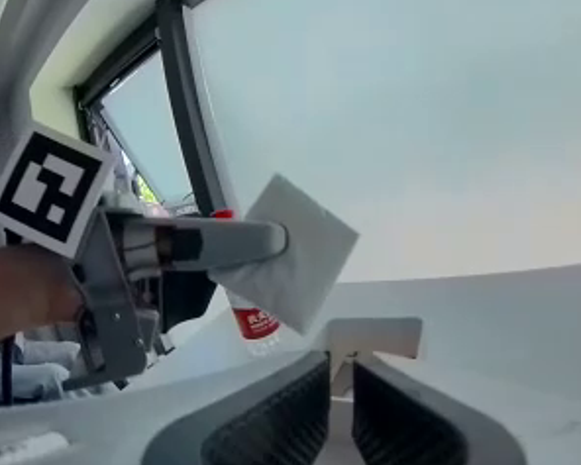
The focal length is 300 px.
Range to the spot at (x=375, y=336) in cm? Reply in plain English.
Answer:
Around 33.5 centimetres.
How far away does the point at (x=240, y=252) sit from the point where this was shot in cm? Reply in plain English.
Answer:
Its depth is about 20.5 centimetres.
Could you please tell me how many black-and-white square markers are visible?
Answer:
One marker.
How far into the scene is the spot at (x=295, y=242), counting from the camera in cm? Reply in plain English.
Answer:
Somewhere near 22.4 centimetres.
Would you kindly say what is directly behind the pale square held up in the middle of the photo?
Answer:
A clear bottle with a red cap and a red label is partly hidden behind the pale square.
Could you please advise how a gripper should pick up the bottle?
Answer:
Grip it gently around the middle and keep it upright, so that it isn't squashed or tipped over.
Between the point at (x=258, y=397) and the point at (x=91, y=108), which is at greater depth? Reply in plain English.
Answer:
It would be the point at (x=91, y=108).
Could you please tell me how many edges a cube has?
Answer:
Twelve edges.
